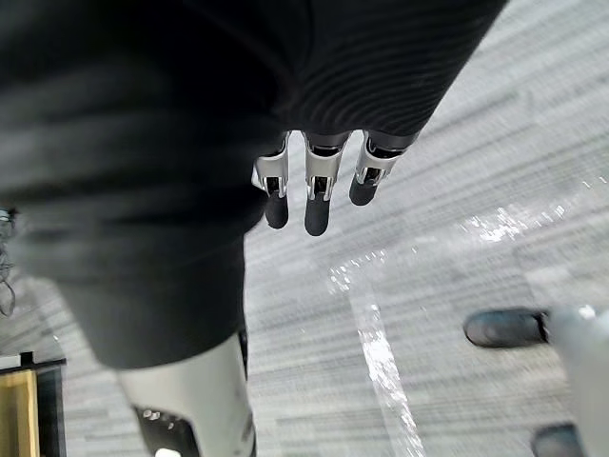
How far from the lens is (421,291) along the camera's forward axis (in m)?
0.533

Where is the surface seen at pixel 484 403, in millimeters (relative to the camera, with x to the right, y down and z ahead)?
(314, 273, 475)

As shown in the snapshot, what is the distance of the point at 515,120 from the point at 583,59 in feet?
0.466

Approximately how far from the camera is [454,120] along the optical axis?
53.5cm

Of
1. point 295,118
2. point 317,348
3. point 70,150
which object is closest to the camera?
point 70,150

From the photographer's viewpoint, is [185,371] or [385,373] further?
[385,373]

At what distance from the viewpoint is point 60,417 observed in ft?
3.556

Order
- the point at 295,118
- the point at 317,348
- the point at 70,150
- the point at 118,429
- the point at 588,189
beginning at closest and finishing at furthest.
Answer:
the point at 70,150
the point at 295,118
the point at 588,189
the point at 317,348
the point at 118,429

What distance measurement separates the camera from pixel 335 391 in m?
0.592

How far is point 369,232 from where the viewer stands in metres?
0.586

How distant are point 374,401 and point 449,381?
14.4cm

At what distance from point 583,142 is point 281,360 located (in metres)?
0.693

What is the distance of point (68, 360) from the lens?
1.097 metres

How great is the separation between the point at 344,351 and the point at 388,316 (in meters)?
0.119

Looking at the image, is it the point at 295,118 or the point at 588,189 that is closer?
the point at 295,118

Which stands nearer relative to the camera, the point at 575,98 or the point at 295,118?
the point at 295,118

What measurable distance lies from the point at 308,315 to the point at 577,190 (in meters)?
0.520

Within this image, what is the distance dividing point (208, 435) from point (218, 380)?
0.012m

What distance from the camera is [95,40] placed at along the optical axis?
0.112 ft

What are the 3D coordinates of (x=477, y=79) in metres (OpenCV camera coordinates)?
(0.334, -0.295, 0.526)

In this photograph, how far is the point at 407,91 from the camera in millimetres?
66

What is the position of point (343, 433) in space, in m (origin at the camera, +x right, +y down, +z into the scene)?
(0.094, 0.392, 0.578)

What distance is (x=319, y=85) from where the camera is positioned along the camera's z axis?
59mm
